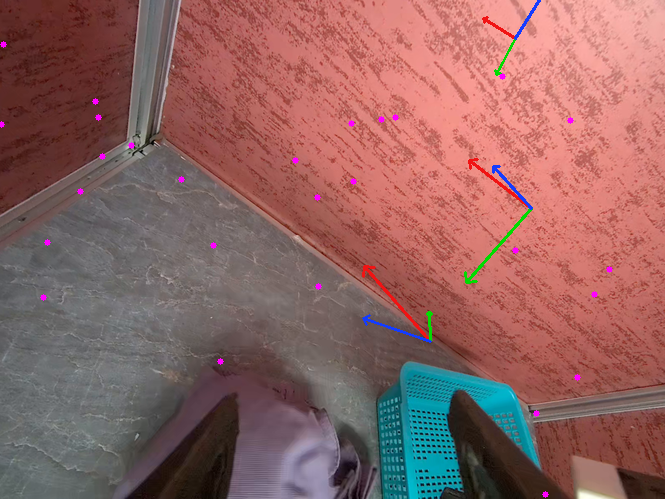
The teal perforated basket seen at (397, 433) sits 462 millimeters from the camera.
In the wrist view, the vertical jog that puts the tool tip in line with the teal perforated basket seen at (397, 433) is 374 millimeters down.
